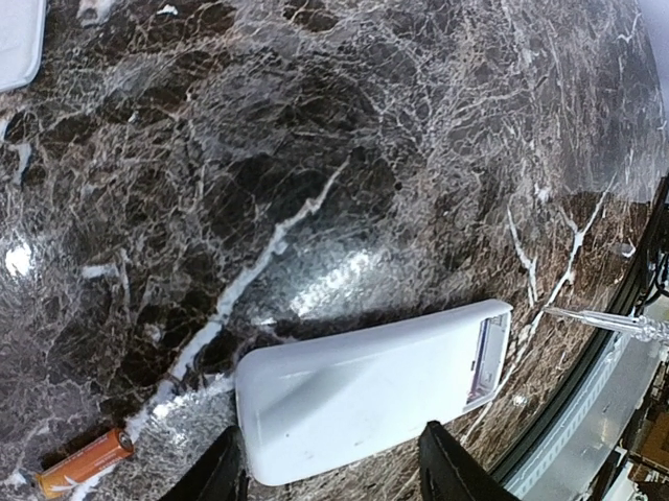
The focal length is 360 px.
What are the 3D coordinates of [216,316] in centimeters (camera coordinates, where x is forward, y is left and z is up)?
(10.9, 3.4, -2.1)

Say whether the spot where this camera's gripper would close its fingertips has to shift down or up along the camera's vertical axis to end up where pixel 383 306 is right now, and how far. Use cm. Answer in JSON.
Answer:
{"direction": "up", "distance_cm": 3.3}

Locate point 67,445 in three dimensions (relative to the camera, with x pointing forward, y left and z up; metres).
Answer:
(0.090, 0.090, -0.068)

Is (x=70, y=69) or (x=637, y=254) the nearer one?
(x=70, y=69)

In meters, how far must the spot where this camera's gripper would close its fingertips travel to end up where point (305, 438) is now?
0.023

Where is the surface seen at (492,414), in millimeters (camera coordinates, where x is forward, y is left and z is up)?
(196, -107, -104)

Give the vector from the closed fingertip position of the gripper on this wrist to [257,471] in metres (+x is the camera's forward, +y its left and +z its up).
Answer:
(0.014, 0.026, -0.022)

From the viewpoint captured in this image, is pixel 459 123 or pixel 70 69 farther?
pixel 459 123

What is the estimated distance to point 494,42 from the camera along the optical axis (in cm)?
14.6

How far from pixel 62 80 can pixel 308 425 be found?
13.3 cm

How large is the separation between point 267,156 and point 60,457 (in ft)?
0.427

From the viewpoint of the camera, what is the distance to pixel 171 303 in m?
0.102

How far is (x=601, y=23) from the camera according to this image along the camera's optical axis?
210mm

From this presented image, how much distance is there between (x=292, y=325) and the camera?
12.2 centimetres

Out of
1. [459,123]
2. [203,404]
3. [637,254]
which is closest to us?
[203,404]

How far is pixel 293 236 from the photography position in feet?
0.382

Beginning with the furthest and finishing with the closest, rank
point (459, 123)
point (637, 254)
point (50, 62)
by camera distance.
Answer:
point (637, 254), point (459, 123), point (50, 62)

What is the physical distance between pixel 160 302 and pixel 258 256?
3.4cm

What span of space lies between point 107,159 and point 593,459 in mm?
696

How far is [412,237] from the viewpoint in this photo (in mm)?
139

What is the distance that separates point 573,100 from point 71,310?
289mm

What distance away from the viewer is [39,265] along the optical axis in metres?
0.081

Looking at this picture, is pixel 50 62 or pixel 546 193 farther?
pixel 546 193

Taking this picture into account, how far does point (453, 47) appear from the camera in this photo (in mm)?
134

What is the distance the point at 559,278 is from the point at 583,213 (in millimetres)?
54

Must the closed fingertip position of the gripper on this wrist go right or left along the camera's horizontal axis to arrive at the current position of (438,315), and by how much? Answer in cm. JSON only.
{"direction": "right", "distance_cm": 4.4}

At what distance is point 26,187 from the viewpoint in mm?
76
